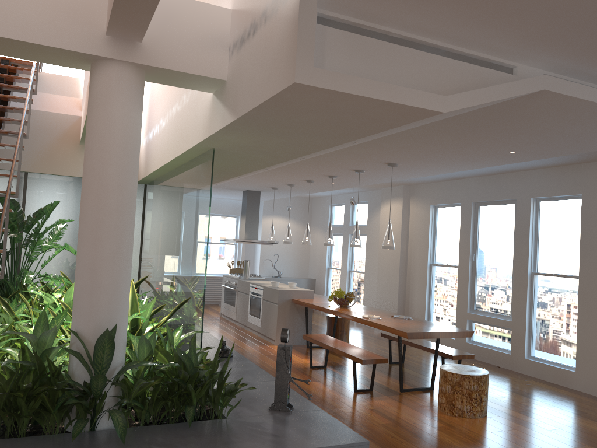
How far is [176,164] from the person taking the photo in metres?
5.26

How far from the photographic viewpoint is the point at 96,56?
309 cm

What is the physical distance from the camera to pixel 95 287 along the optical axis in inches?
121

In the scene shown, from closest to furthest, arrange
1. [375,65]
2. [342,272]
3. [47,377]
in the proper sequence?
[375,65] → [47,377] → [342,272]

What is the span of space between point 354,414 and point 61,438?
2.68 meters

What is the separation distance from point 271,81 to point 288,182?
18.6 feet

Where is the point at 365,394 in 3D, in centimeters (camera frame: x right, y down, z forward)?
(71, 179, 543)

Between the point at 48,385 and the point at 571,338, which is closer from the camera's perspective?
the point at 48,385

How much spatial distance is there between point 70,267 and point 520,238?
6.11 m

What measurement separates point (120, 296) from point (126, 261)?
0.21m

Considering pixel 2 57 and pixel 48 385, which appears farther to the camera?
pixel 2 57

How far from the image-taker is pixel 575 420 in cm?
494

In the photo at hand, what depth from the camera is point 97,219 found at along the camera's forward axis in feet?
10.1

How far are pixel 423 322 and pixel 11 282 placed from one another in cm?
466

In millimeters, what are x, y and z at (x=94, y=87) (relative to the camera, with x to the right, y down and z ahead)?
(-1245, -830, 3151)

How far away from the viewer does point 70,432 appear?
305cm

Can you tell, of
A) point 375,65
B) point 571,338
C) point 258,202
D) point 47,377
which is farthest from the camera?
point 258,202

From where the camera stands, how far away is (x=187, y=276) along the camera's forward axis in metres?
4.68

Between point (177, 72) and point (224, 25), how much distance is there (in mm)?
451

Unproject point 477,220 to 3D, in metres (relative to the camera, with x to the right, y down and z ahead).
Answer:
(2.72, -0.06, 7.84)

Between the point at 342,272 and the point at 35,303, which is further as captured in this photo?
the point at 342,272

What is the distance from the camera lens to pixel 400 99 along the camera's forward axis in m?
2.62

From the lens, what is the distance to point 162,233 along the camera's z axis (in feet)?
19.4
